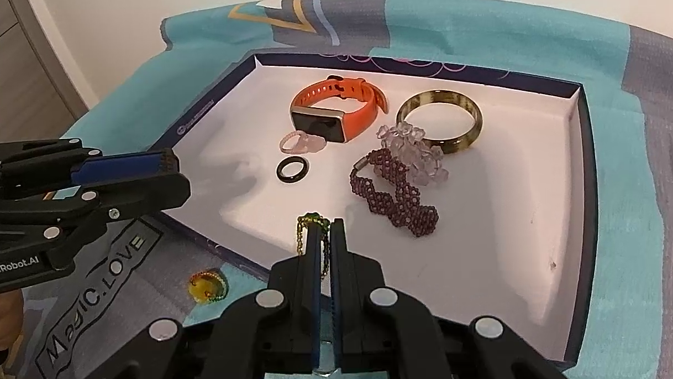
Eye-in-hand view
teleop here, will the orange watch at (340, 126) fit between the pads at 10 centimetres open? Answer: yes
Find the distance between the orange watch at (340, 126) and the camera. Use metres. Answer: around 0.231 metres
